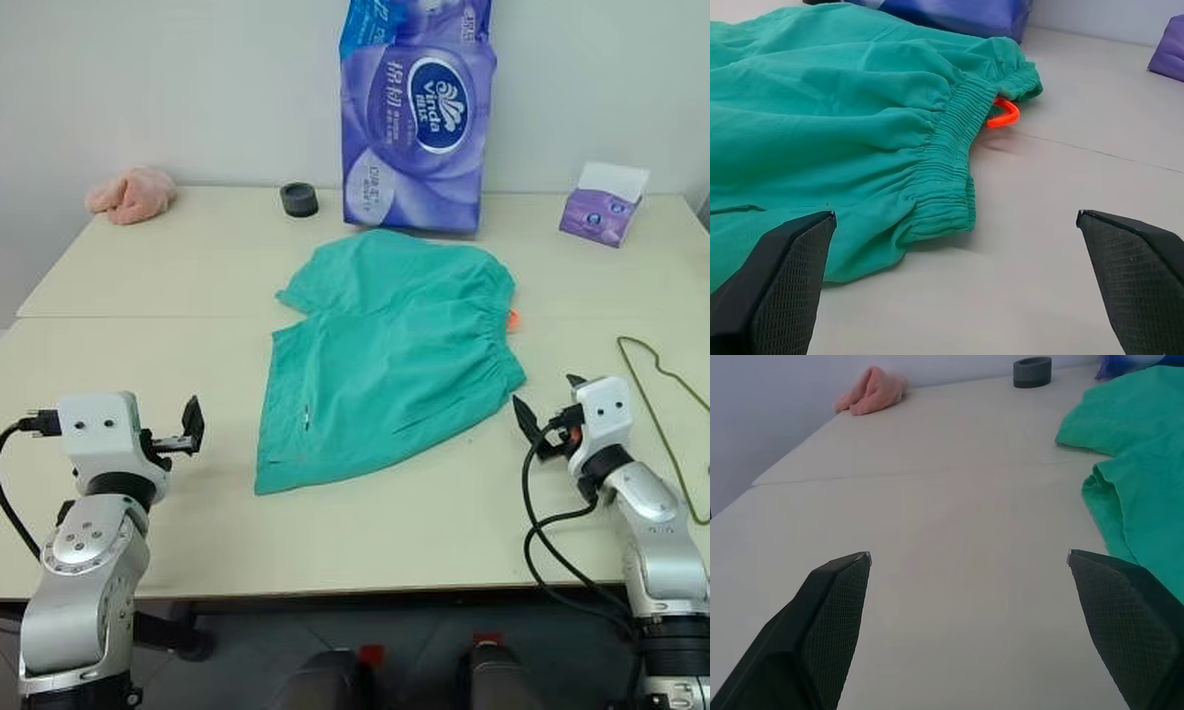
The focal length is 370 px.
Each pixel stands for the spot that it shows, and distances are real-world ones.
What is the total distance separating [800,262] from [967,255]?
0.106 metres

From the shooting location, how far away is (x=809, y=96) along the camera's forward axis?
0.224 metres

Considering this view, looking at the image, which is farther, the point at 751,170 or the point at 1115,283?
the point at 751,170

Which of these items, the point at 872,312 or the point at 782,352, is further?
the point at 872,312

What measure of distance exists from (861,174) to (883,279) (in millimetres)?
62

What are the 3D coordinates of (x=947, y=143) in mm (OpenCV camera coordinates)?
(0, -20, 219)

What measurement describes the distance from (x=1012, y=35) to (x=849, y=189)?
13.90 inches

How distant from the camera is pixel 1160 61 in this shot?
0.472 metres

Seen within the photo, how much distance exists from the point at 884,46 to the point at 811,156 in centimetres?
11.5

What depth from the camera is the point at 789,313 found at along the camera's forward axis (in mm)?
67

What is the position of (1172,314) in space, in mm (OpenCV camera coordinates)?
(40, 25, 67)

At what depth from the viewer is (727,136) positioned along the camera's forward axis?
17.2 centimetres

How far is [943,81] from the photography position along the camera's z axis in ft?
0.832

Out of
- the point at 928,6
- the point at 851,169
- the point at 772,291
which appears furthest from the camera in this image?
the point at 928,6

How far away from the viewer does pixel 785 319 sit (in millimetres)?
65

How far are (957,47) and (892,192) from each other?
19.5 cm

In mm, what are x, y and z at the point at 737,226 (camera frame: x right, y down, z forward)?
(-92, 21, 153)

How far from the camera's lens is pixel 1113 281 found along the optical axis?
8.8 cm

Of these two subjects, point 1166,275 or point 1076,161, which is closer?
point 1166,275

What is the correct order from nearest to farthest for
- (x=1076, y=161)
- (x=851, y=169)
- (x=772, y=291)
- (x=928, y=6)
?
(x=772, y=291), (x=851, y=169), (x=1076, y=161), (x=928, y=6)

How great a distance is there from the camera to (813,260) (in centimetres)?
8.3

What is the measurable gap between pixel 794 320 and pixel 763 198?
12.6 cm

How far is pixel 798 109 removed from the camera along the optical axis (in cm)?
22.1
